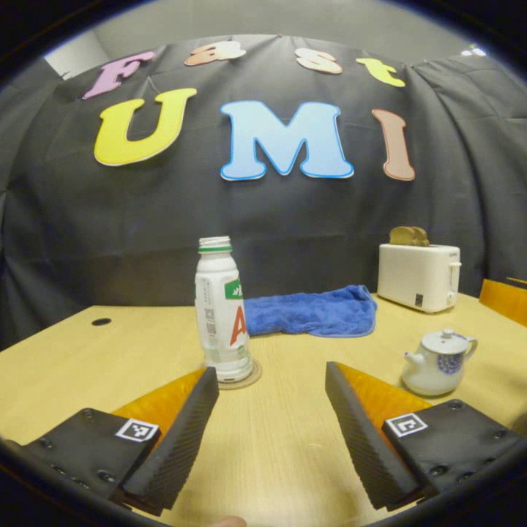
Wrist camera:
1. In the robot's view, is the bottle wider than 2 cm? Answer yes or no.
Yes.
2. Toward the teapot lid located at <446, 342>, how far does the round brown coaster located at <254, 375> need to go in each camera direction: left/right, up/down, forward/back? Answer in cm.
Right by 21 cm, up by 8 cm, back by 11 cm.
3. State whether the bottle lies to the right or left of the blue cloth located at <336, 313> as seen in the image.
Left.
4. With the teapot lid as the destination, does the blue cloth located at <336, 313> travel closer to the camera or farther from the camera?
Closer.
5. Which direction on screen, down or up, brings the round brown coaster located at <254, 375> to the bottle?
Up.
